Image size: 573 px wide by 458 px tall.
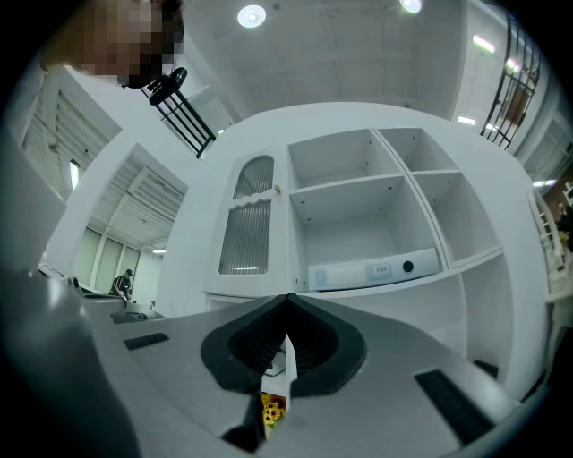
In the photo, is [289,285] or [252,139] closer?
[289,285]

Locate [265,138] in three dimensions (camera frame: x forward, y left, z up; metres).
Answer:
(1.217, 0.218, 0.923)

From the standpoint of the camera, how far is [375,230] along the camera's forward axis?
523mm

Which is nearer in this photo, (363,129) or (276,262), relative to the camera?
(276,262)

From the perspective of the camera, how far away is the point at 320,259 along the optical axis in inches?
22.03

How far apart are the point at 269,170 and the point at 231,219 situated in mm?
249

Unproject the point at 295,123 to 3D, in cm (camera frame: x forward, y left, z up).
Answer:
(116.6, -9.0, 106.4)

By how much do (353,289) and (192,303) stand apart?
0.902m

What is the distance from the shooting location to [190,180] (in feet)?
4.568

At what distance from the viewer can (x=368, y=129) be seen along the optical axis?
47.9 cm

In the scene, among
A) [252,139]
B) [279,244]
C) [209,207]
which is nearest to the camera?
[279,244]

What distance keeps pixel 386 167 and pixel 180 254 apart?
1.408 m

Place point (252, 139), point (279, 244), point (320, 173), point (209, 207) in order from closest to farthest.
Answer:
point (279, 244), point (320, 173), point (209, 207), point (252, 139)

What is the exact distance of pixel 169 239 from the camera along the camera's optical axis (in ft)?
3.523

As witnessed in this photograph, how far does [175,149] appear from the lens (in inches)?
46.47

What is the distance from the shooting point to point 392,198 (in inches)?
17.15

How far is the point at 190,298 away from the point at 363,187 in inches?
42.97

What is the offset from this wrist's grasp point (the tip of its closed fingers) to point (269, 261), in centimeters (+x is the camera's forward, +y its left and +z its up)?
(24.4, 4.0, -3.4)

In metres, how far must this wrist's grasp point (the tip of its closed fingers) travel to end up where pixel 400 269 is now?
0.301

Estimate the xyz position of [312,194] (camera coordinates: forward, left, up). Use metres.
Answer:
(0.446, -0.088, 0.117)

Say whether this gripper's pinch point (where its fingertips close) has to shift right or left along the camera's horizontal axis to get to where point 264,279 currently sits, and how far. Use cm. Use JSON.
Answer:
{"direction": "left", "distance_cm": 5.1}

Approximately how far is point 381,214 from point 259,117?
6.883 feet

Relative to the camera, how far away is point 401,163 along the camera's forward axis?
0.355 m

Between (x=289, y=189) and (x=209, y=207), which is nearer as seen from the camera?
(x=289, y=189)

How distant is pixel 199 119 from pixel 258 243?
262.0 centimetres

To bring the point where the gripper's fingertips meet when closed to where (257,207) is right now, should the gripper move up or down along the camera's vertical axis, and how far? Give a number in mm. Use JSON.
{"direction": "up", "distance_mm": 125}

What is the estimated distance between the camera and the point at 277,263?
340mm
